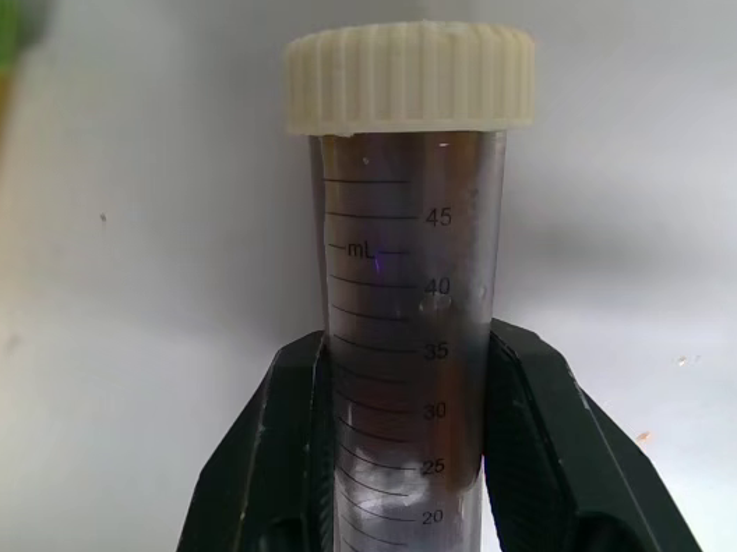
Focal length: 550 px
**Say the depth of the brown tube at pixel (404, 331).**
7.5 centimeters

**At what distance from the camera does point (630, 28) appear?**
9.1 centimeters

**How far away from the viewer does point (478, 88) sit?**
6.8 centimeters

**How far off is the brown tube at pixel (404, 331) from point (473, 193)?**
2.1 centimeters

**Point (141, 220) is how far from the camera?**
10.1 centimeters

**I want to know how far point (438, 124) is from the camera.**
6.7 centimeters

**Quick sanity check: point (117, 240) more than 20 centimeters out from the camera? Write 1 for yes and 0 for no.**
0

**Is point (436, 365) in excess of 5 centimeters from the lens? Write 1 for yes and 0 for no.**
1

